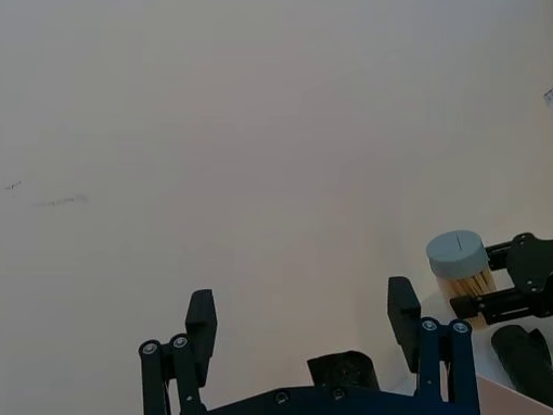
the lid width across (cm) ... 4.8
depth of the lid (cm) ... 36.8
